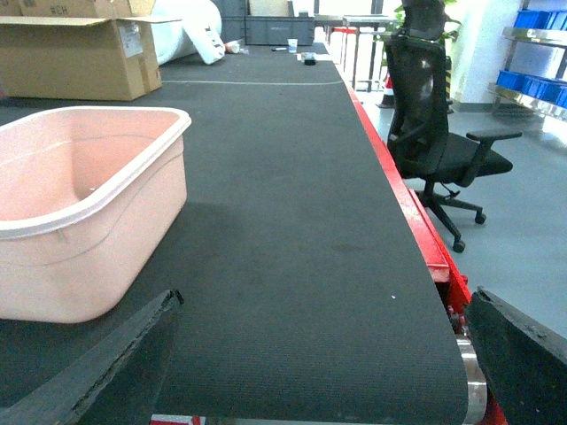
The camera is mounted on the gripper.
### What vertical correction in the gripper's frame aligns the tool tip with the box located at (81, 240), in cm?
down: 9.5

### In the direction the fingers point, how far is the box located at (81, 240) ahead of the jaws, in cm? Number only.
17.4

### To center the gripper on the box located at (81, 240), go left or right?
left

